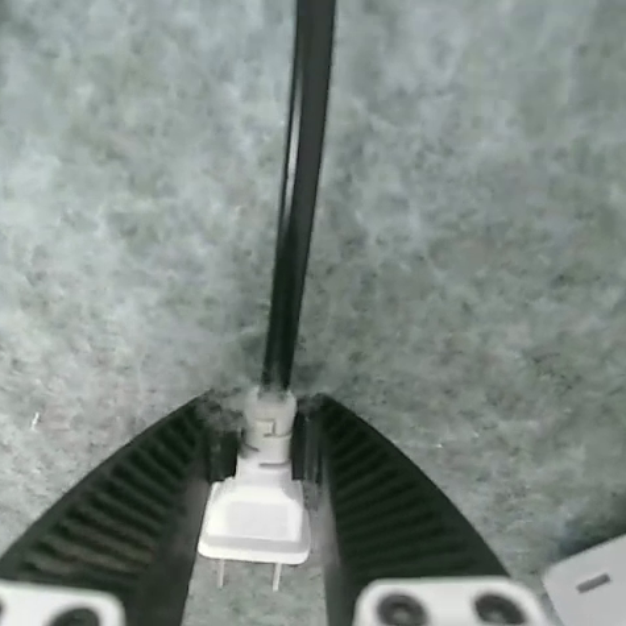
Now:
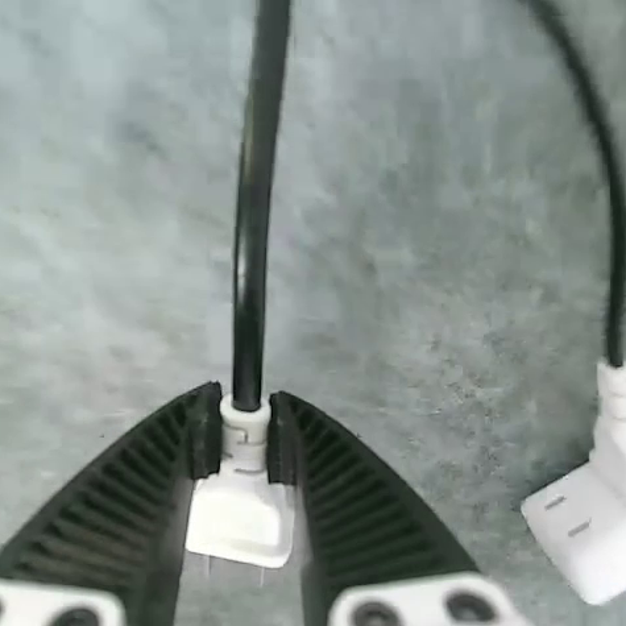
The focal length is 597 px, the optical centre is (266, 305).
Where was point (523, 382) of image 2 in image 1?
[570, 418]
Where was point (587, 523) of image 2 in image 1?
out of view
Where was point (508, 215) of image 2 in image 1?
[582, 170]
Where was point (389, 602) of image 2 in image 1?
on the gripper
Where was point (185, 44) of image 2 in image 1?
out of view
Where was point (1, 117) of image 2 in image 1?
out of view
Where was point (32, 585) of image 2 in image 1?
on the gripper
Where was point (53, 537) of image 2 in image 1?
on the gripper
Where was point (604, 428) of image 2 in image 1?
out of view
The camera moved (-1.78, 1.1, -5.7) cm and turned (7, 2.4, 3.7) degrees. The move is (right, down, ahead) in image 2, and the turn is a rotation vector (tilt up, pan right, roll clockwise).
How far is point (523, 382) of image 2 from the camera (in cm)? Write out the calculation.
Match in image 1: (570, 418)
Lens distortion: small
Without the rotation = (570, 418) rotated by (-7, -2.4, -3.7) degrees = (556, 473)
Disparity in y = 473 - 382 = 91 px
Pixels from centre = 473 - 305 = 168 px
Depth = (focal length * move down - pixels from centre * move ahead) / disparity = (597 * 1.1 - 168 * (-5.7)) / 91 = (656.7 - (-957.6)) / 91 = 1614.3 / 91 = 17.7 cm
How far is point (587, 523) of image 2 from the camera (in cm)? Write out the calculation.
Match in image 1: out of view, so can't triangulate
Depth: about 17.2 cm
